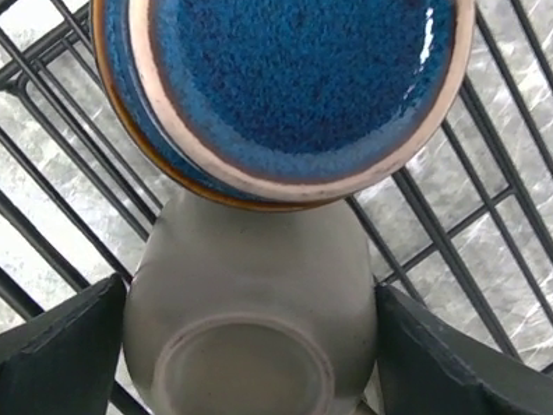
**Question:** How much distance separates the camera from the spot at (200,13)?
[A] 7.9 cm
[B] 14.0 cm
[C] 4.4 cm
**Answer:** A

**Question:** the camera and the spot at (400,347) less than 20 cm apart?
[A] Yes
[B] No
**Answer:** A

**Question:** Can you tell me which is farther away, the spot at (476,271) or the spot at (369,312)?
[A] the spot at (369,312)
[B] the spot at (476,271)
**Answer:** B

**Question:** Can you tell how far the spot at (475,80) is from the camera?
[A] 18.0 cm
[B] 32.2 cm
**Answer:** B

**Question:** Of the spot at (231,120) and the spot at (531,78), which lies nearer to the camera?
[A] the spot at (231,120)
[B] the spot at (531,78)
**Answer:** A

